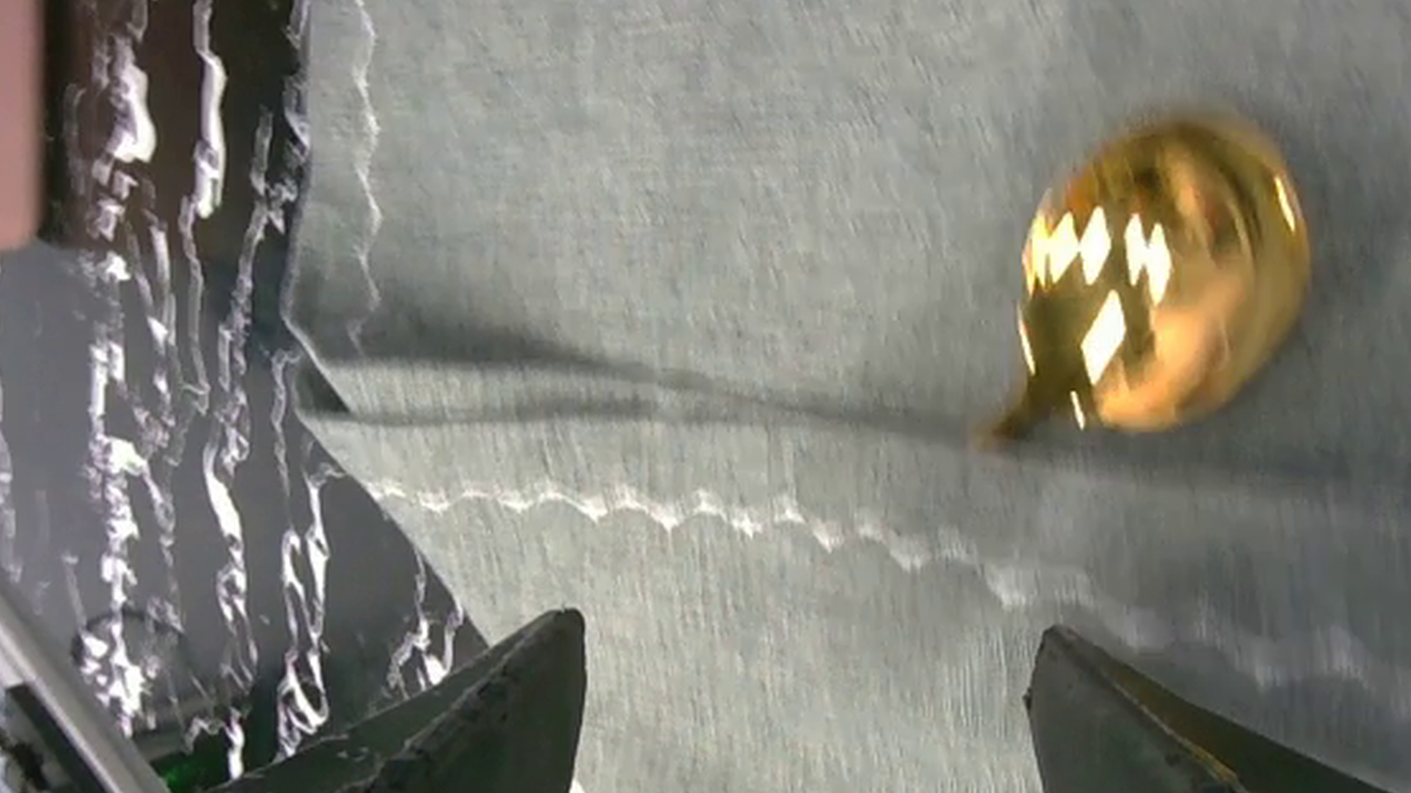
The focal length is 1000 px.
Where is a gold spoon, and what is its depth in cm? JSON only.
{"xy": [1168, 263], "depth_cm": 13.4}
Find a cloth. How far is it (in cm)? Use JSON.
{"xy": [682, 174], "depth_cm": 20.8}
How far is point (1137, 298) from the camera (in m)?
0.138
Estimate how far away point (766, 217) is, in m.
0.199
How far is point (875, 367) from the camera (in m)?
0.191
